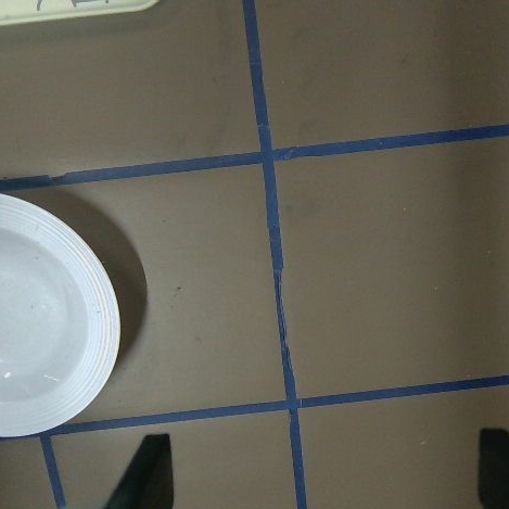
I need to move sideways to line up with the white round plate at (x=27, y=322), and the move is 24.7 cm to the left.
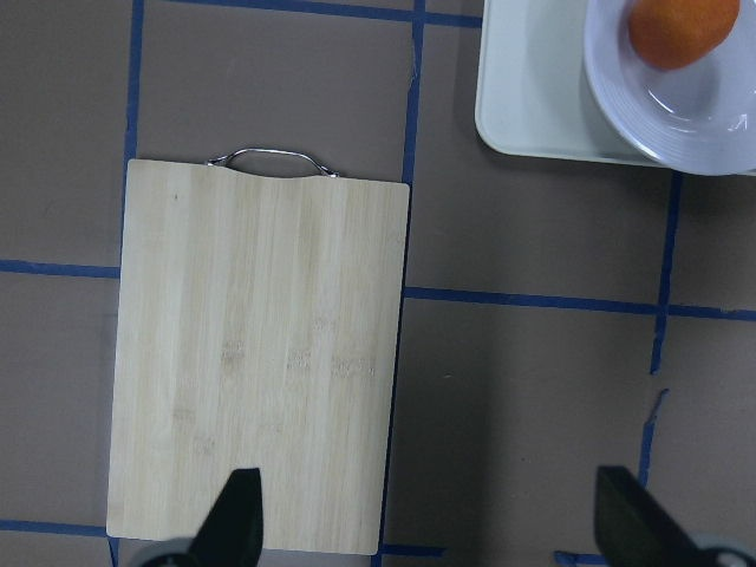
I need to move sideways to line up with the orange, and the move is 21.9 cm to the right.
